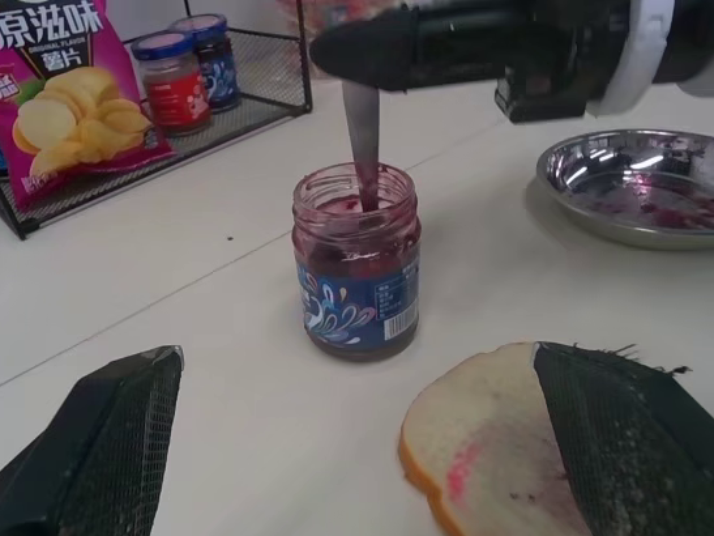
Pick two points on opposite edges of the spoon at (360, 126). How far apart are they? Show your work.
Physical span ≈ 4.9 cm
Edges: (360, 85), (360, 200)
Apparent span = 200 - 85 = 115 px
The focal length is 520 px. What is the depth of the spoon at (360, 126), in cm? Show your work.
Depth = focal length * physical span / apparent span = 520 * 4.9 / 115 = 22.2 cm
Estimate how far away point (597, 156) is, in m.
0.363
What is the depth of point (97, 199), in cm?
43.3
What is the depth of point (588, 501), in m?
0.084
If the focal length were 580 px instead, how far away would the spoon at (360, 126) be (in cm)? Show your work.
Depth = focal length * physical span / apparent span = 580 * 4.9 / 115 = 24.7 cm
